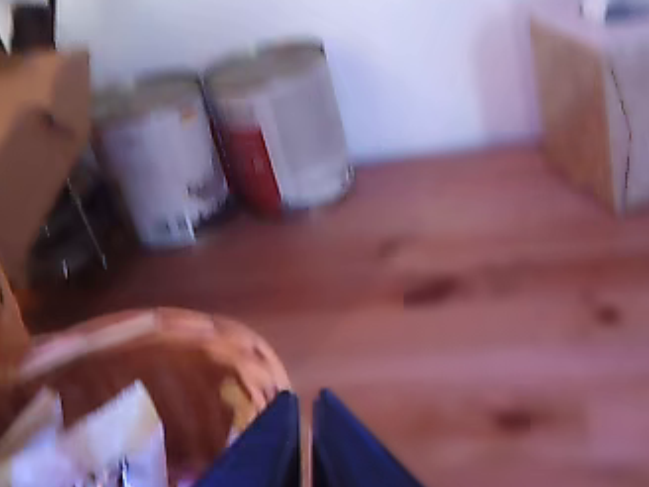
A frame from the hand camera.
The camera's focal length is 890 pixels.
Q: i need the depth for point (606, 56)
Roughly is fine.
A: About 53 cm.
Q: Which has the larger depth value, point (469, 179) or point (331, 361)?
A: That's point (469, 179).
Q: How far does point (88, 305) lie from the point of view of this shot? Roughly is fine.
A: The depth is 65 cm.
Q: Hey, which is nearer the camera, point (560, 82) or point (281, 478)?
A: Point (281, 478) is closer to the camera.
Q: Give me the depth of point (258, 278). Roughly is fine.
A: Depth: 63 cm.
